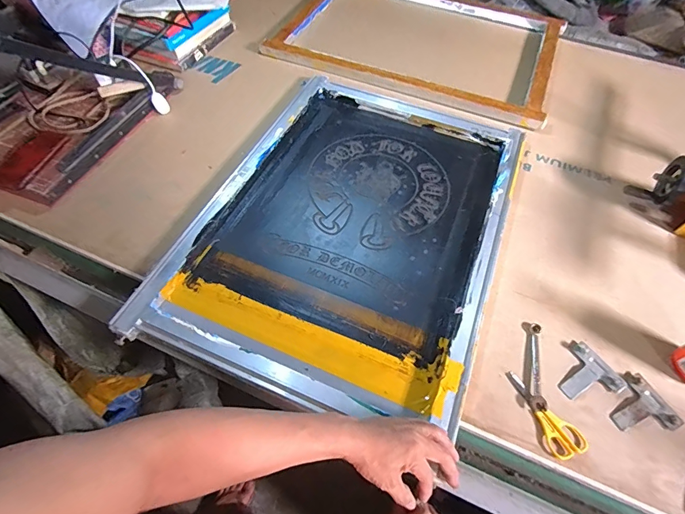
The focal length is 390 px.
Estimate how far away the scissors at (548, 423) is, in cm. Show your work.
Edge pixels: (505, 373), (584, 453)
Actual size across the line of sight ~ 16.2 cm
Size in the image = sqrt((584 - 505)**2 + (453 - 373)**2) = 112 px
Distance from the camera = focal length * actual size / size in the image = 390 * 16.2 / 112 = 56.4 cm
